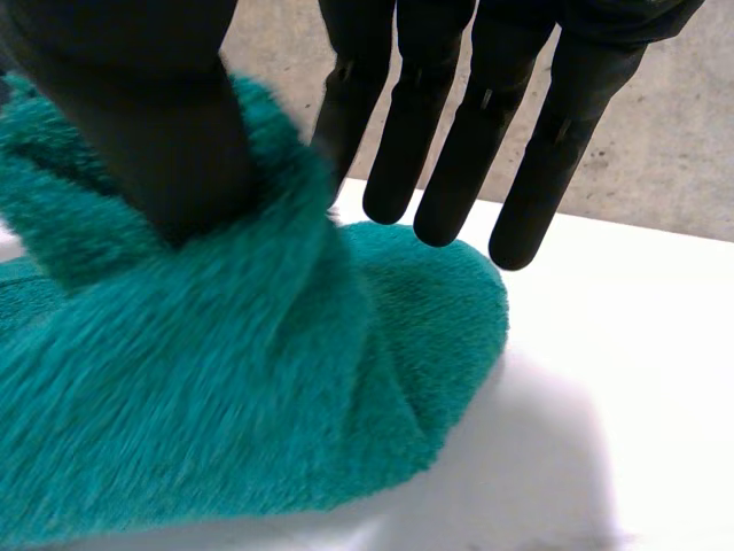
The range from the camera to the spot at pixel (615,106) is 50.5 cm.
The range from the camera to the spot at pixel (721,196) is 48.5 cm.
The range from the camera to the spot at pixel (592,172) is 53.7 cm.
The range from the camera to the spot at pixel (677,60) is 46.6 cm.
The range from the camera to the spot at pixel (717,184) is 48.4 cm.
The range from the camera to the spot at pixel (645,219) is 52.6 cm.
